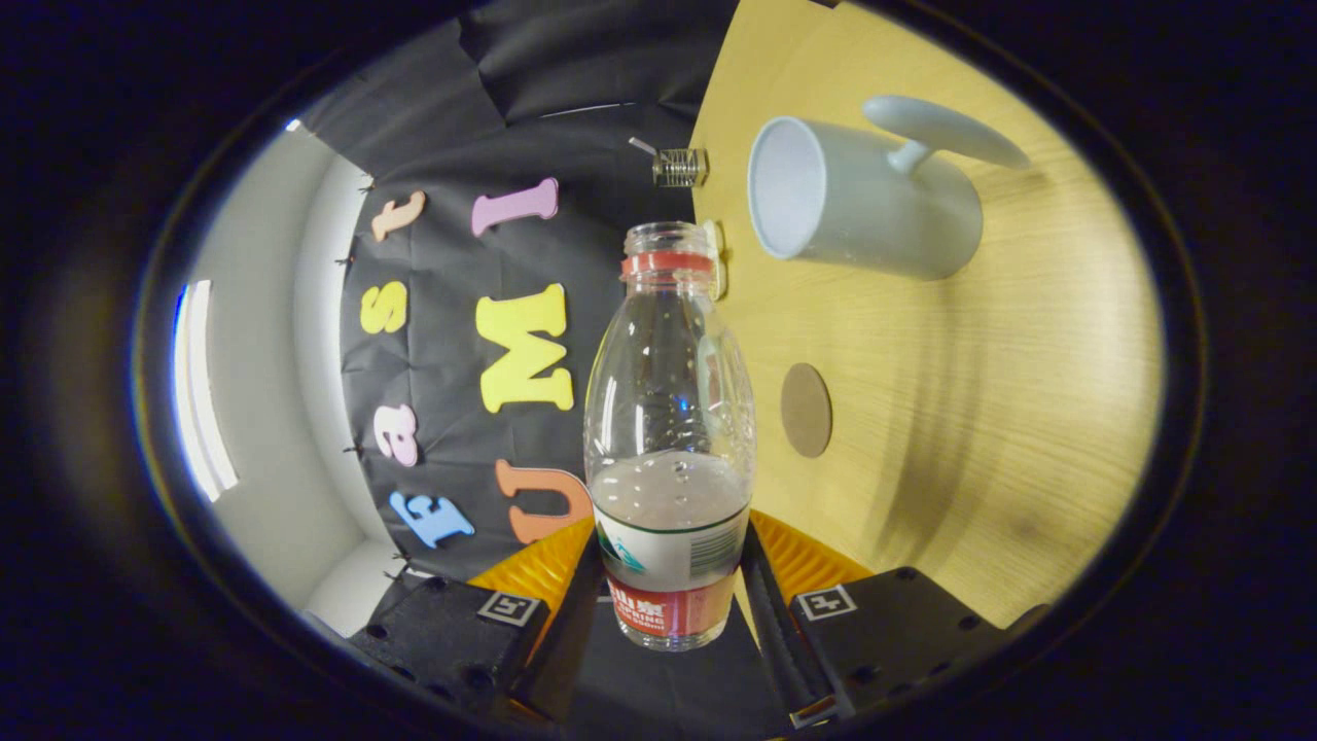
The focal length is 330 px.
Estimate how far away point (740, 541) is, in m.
0.107
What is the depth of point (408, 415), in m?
0.770
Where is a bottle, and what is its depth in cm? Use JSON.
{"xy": [670, 402], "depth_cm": 9.5}
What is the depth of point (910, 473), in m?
0.155
